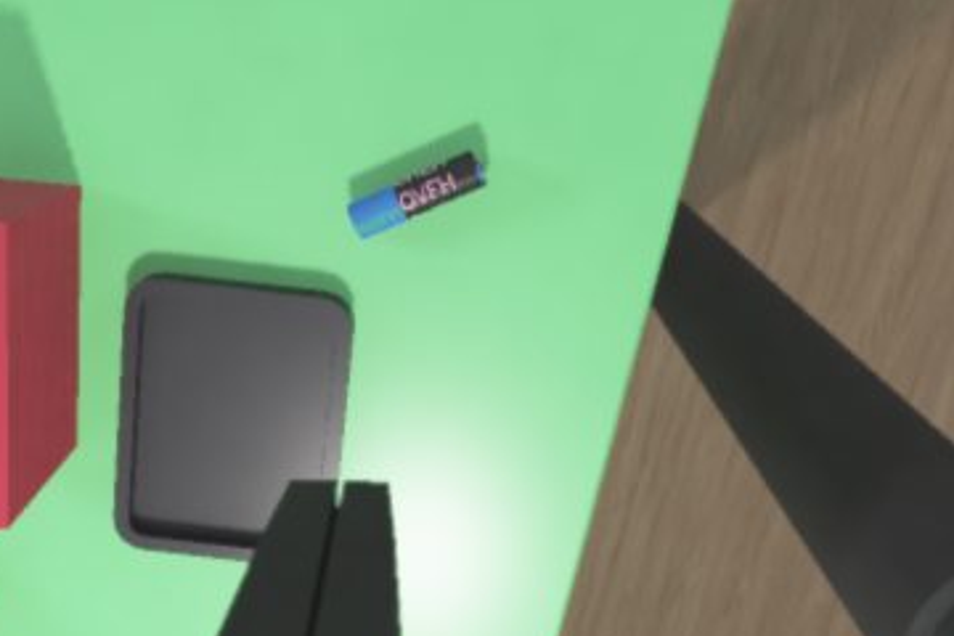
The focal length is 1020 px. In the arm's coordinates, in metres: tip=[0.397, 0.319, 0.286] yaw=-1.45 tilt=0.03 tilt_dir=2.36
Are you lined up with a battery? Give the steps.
Battery: pixel (417, 194)
Going straight down, the gripper lands at: (413, 169)
Gap right in the picture ≈ 0.002 m
Gap up in the picture ≈ -0.006 m
Picture right, in the arm's axes = (cos(yaw), sin(yaw)) = (cos(-1.45), sin(-1.45)) = (0.121, -0.993)
Picture up, in the arm's axes = (-sin(yaw), cos(yaw)) = (0.993, 0.121)
Move = gap right × picture right + gap up × picture up = 0.002 × (0.121, -0.993) + (-0.006) × (0.993, 0.121) = (-0.006, -0.003) m
Target = tip + move = (0.397, 0.319) + (-0.006, -0.003) = (0.391, 0.316) m
Length of the move = √((-0.006)² + (-0.003)²) = 0.007 m
Lined up (within 0.02 m)? 0.007 < 0.02, so yes
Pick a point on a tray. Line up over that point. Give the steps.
Tray: pixel (223, 409)
Going straight down, the gripper lands at: (413, 169)
Gap right in the picture ≈ -0.072 m
Gap up in the picture ≈ -0.094 m
Picture right, in the arm's axes = (cos(yaw), sin(yaw)) = (cos(-1.45), sin(-1.45)) = (0.121, -0.993)
Picture up, in the arm's axes = (-sin(yaw), cos(yaw)) = (0.993, 0.121)
Move = gap right × picture right + gap up × picture up = -0.072 × (0.121, -0.993) + (-0.094) × (0.993, 0.121) = (-0.102, 0.060) m
Target = tip + move = (0.397, 0.319) + (-0.102, 0.060) = (0.295, 0.379) m
Length of the move = √((-0.102)² + 0.060²) = 0.118 m
Lined up to begin with (within 0.02 m)? 0.118 ≥ 0.02, so no
